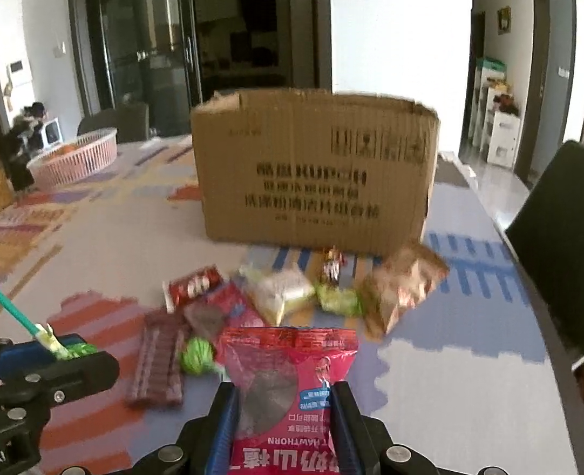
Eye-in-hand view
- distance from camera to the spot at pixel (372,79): 133.7cm
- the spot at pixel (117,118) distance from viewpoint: 95.8cm
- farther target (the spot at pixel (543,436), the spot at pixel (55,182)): the spot at pixel (55,182)
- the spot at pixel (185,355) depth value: 21.3cm
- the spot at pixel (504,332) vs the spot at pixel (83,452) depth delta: 8.8cm
